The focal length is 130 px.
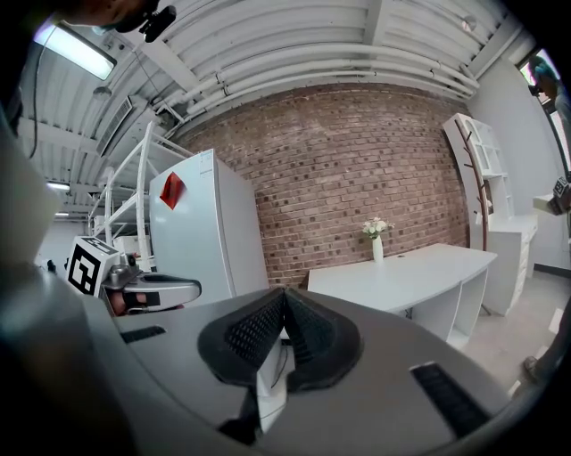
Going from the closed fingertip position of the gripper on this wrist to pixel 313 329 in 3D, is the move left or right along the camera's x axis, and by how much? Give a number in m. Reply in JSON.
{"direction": "right", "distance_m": 0.022}

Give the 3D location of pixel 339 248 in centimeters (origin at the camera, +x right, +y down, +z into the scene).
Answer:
(40.5, 18.6, 99.9)

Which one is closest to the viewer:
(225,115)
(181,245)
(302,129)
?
(181,245)

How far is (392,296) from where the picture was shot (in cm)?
44.7

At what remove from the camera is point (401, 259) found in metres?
0.787

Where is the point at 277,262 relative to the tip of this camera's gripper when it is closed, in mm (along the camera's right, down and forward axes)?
(-74, 260, 973)

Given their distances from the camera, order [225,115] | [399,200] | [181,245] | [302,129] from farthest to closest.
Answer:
[225,115] > [302,129] > [399,200] > [181,245]

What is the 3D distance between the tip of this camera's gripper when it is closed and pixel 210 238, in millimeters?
508

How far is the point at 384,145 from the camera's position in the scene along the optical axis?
92.6cm

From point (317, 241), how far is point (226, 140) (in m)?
1.309

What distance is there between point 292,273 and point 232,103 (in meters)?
1.907

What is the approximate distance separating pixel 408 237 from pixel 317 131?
118.7cm

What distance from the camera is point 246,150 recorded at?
113.3cm

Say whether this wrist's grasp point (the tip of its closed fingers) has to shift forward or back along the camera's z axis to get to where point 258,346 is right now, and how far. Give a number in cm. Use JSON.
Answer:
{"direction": "back", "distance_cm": 4.2}

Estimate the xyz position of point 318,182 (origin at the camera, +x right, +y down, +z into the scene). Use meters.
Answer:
(0.252, -0.332, 1.027)

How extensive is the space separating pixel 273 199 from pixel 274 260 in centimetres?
50.3

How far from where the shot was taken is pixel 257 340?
6.5 cm

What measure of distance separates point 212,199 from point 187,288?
0.441 meters

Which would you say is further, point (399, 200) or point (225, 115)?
point (225, 115)

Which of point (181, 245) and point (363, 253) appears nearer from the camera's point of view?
point (181, 245)

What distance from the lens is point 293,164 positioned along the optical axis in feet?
3.483

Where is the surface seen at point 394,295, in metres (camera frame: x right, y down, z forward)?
(0.458, 0.304, 0.447)

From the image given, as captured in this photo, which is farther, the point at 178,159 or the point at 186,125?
the point at 186,125

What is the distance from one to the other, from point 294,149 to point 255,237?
0.793 meters

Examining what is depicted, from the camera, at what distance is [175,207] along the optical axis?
1.768ft

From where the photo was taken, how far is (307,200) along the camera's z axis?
1043mm

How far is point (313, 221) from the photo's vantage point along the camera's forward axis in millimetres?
1034
